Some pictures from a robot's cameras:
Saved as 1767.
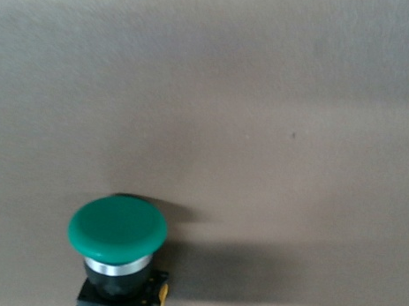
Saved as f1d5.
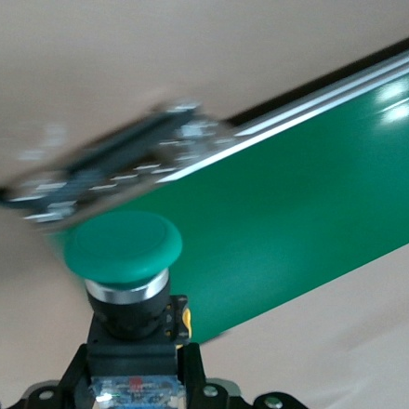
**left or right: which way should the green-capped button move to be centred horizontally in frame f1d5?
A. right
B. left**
A. right

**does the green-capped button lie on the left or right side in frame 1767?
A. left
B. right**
A. left

